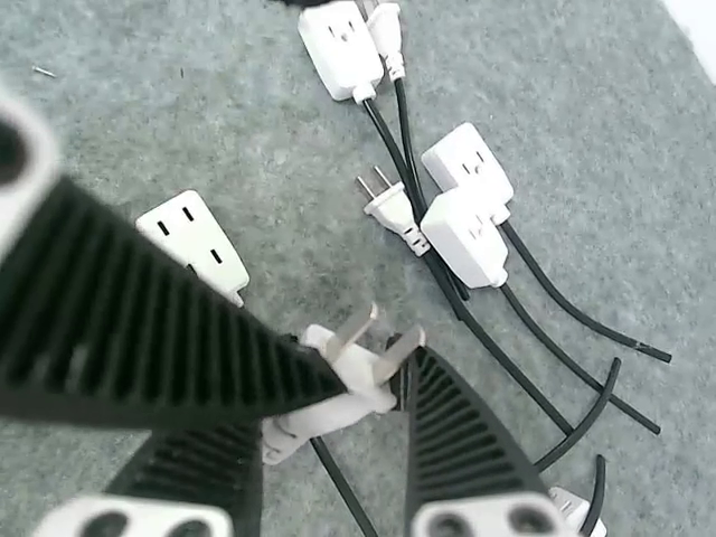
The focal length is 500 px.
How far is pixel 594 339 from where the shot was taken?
0.30 meters

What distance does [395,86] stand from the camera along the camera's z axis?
0.28m

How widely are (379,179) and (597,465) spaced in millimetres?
197

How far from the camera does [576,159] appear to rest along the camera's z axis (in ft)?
1.03

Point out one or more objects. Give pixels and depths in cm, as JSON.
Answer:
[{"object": "two-prong plug", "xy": [356, 367], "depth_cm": 11.3}]

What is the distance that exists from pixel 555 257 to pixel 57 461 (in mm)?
268

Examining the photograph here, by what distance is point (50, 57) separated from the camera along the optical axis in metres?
0.23

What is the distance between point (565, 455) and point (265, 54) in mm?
269

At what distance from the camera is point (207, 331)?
0.06m

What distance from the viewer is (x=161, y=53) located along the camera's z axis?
24.8 centimetres

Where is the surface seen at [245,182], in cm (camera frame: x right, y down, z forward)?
(-6.1, -4.3, 24.9)

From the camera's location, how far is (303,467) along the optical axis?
0.771 feet

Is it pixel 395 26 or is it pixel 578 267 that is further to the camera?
pixel 578 267

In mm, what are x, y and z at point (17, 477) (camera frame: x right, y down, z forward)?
(-142, 84, 202)

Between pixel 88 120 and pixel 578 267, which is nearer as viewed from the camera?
pixel 88 120

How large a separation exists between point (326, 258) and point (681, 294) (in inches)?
9.12

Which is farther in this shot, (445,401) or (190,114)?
(190,114)

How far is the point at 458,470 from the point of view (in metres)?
0.09
